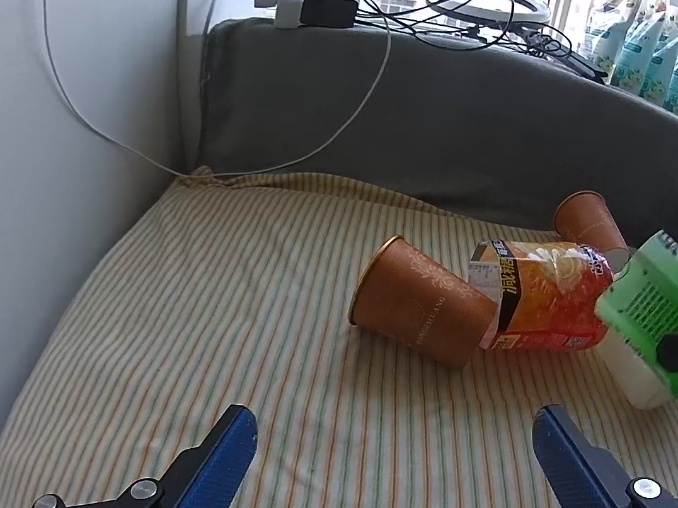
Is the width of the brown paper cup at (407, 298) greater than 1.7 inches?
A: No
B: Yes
B: Yes
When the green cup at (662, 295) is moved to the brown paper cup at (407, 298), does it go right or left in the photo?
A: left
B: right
A: left
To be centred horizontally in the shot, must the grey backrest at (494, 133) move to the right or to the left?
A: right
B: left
B: left
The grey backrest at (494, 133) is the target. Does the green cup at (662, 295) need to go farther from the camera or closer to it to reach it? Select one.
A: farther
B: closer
A: farther
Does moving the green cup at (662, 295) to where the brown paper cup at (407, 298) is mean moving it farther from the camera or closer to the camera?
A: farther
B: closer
A: farther
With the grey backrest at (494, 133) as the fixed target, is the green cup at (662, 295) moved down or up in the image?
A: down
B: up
B: up
